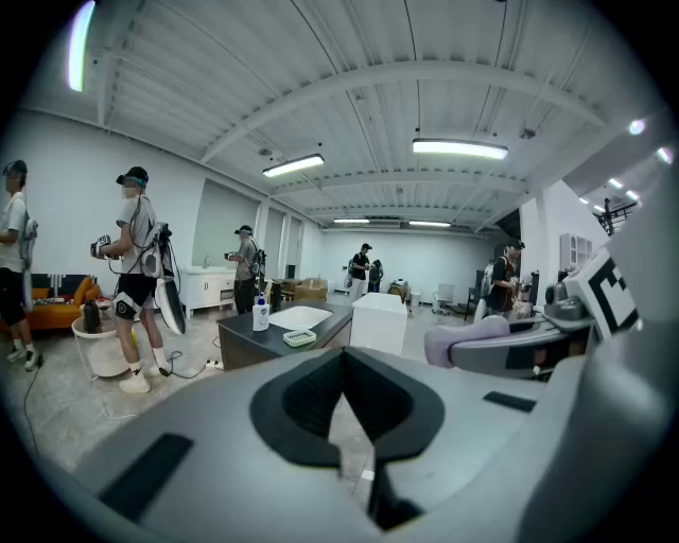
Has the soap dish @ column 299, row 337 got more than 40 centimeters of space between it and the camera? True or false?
True.
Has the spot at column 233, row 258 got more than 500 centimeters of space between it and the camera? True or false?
False.
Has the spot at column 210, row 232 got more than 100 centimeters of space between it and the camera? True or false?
True.
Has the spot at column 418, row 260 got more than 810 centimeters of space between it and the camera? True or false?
False.
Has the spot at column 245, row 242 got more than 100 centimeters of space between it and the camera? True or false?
True.
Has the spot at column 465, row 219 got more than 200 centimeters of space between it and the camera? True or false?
True.
